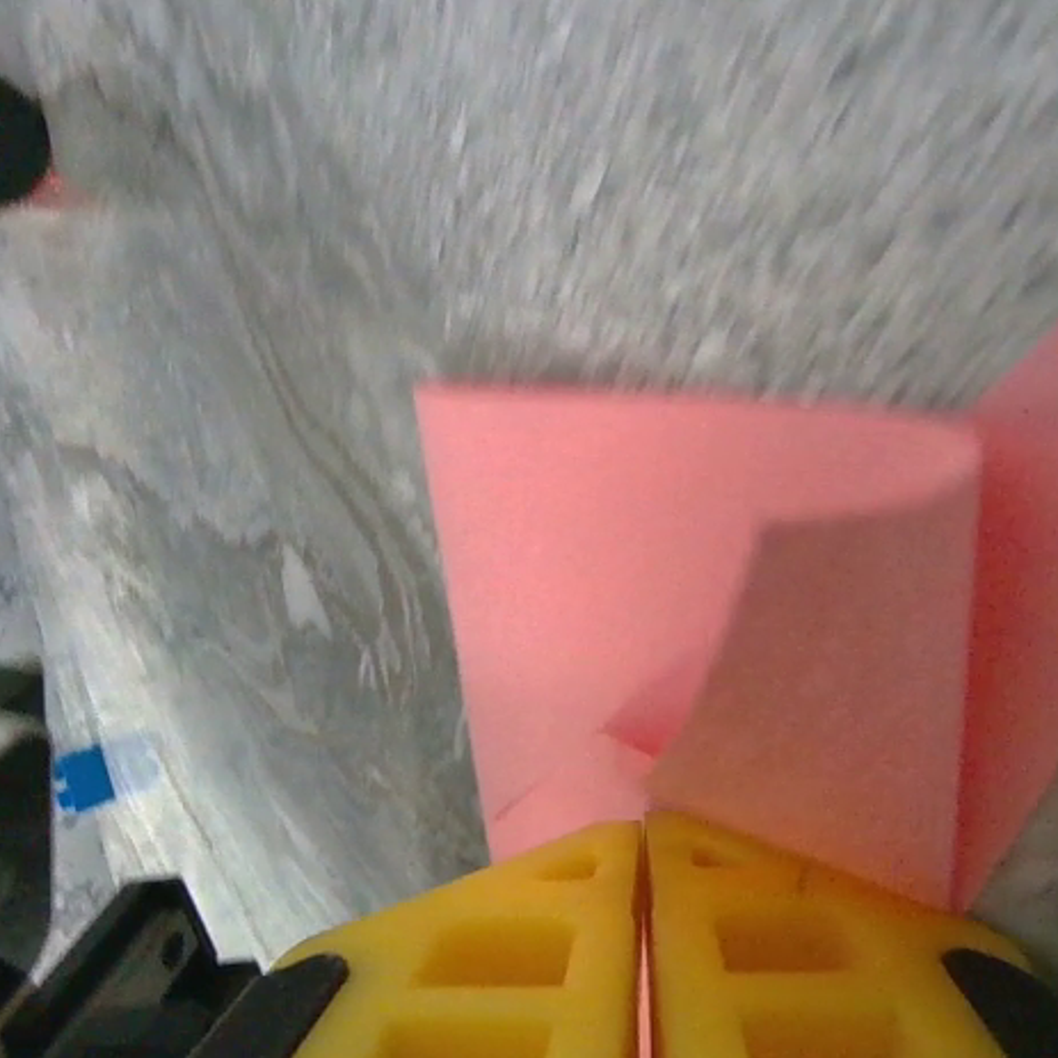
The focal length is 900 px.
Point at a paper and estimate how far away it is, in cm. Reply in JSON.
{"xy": [768, 563], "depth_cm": 7.3}
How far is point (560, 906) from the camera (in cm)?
7.1
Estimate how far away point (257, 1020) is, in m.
0.06
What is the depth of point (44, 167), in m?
0.24
